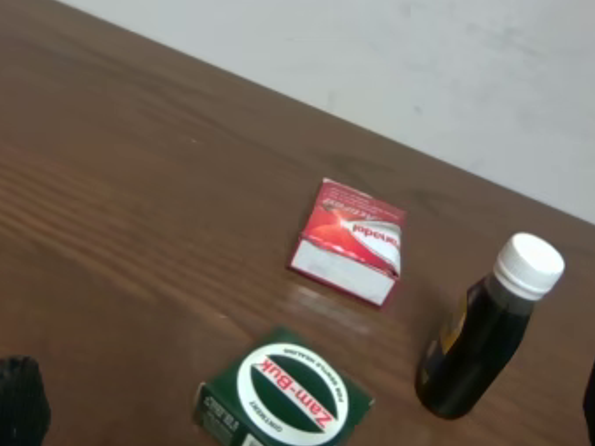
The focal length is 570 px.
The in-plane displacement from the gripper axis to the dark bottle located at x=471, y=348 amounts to 88 mm to the right and 139 mm down.
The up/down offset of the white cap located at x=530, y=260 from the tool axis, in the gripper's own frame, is 85 mm down.
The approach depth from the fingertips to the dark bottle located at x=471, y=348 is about 159 mm.
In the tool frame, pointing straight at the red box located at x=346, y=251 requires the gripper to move down.
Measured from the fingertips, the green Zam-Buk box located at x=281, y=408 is 176 mm away.
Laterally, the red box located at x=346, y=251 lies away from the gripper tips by 27 mm to the right.
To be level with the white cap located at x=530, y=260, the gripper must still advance 161 mm.
